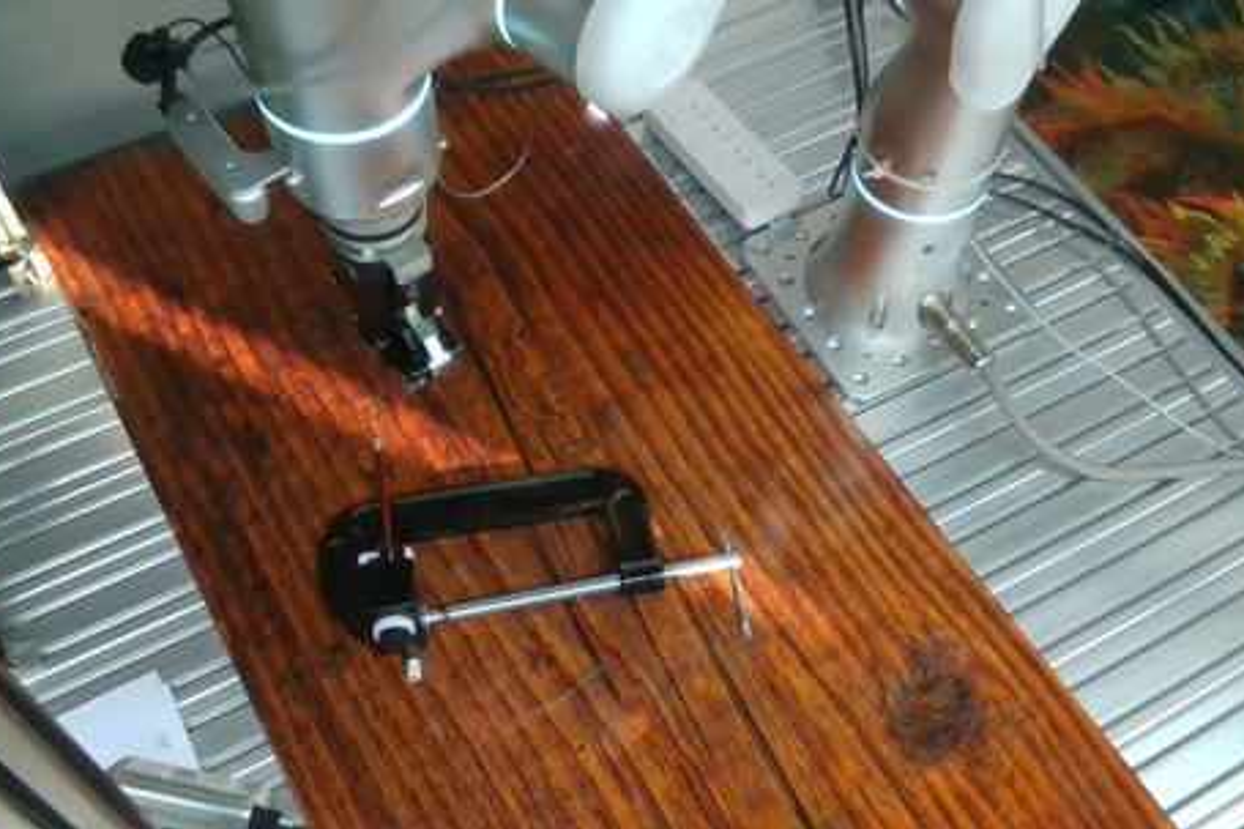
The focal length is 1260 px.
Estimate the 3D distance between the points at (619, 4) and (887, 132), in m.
0.485
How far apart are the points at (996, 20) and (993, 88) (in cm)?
8.2
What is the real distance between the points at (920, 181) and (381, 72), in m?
0.553
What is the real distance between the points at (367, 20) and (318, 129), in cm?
7.8
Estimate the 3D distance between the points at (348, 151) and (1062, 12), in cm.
56.2
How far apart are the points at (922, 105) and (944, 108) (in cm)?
1.8
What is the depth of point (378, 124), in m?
0.702
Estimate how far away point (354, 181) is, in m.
0.735
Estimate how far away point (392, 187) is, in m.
0.750
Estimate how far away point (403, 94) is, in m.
0.700
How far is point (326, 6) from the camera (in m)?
0.623
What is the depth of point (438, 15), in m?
0.667
